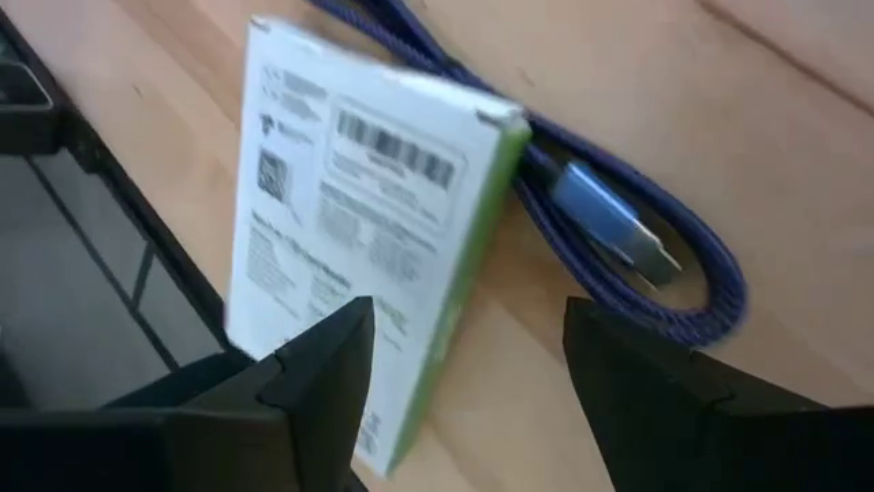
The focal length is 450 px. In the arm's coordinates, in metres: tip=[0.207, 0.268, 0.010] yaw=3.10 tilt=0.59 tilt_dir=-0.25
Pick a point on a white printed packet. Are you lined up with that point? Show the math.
White printed packet: at (369, 205)
Going straight down, the gripper lands at: (507, 301)
Error right in the picture ≈ -0.026 m
Error up in the picture ≈ 0.027 m
Picture right, in the arm's axes = (cos(yaw), sin(yaw)) = (cos(3.10), sin(3.10)) = (-0.999, 0.042)
Picture up, in the arm's axes = (-sin(yaw), cos(yaw)) = (-0.042, -0.999)
Move = error right × picture right + error up × picture up = -0.026 × (-0.999, 0.042) + 0.027 × (-0.042, -0.999) = (0.025, -0.028) m
New position = tip + move = (0.207, 0.268) + (0.025, -0.028) = (0.232, 0.240) m
Distance to move = √(0.025² + (-0.028)²) = 0.038 m
Lined up (within 0.02 m)? 0.038 ≥ 0.02, so no
